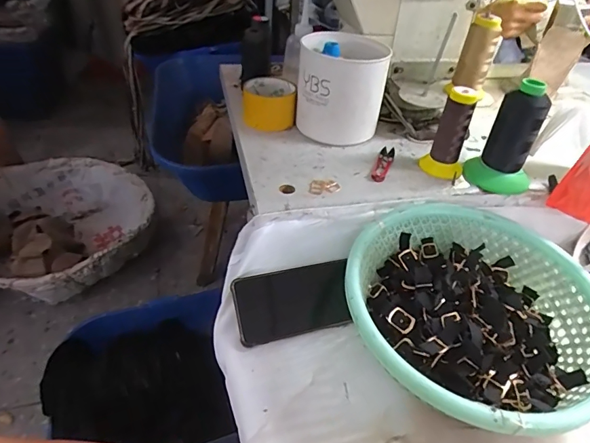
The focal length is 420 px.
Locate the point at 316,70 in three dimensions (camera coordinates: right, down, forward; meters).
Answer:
(0.031, -0.212, 0.588)

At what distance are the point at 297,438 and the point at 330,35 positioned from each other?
576 millimetres

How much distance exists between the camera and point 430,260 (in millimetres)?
510

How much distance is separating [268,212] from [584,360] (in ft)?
1.224

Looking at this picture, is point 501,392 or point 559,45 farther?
point 559,45

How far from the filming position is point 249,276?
510 millimetres

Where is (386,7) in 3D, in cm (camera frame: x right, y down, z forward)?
(14.1, -32.8, 63.4)

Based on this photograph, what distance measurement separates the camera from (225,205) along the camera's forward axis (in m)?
1.891

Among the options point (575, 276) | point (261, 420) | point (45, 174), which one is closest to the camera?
point (261, 420)

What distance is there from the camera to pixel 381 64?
572mm

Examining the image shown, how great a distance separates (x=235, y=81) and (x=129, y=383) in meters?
0.765

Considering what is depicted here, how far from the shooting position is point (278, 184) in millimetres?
557

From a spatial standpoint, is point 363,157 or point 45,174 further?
point 45,174

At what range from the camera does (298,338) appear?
48.5 cm

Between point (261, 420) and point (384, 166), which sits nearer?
point (261, 420)

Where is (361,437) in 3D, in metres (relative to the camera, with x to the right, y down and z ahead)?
(0.064, 0.207, 0.402)

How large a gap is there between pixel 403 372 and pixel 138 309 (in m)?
1.146

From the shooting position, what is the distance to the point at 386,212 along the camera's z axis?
52.4 cm

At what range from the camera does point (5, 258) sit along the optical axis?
4.924ft

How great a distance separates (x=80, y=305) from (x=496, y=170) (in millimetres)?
1520

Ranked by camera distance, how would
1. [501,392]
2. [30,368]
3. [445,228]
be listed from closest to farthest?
[501,392] < [445,228] < [30,368]

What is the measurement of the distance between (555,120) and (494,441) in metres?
0.404

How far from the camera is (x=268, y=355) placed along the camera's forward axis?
1.514 ft
